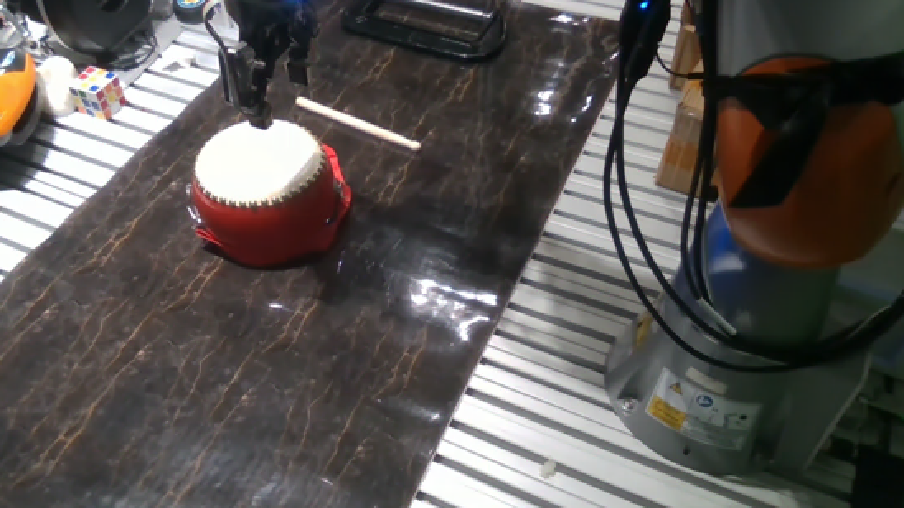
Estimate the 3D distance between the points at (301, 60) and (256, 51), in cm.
9.9
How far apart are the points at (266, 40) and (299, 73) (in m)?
0.103
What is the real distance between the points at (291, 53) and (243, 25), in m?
0.113
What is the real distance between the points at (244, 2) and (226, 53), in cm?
5.1
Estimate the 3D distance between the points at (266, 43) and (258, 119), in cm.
8.1
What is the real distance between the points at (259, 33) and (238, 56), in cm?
3.7
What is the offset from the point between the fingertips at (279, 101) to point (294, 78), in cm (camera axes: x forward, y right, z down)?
2.5, 1.4, -3.2
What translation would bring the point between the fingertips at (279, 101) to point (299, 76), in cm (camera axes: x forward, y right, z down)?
1.9, 2.0, -3.2
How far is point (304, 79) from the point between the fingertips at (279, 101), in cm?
4.3
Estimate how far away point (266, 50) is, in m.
0.763
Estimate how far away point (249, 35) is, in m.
0.740
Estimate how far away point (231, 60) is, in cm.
73.2
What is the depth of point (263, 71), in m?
0.767
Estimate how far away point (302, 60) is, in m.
0.842
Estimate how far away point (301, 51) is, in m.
0.837
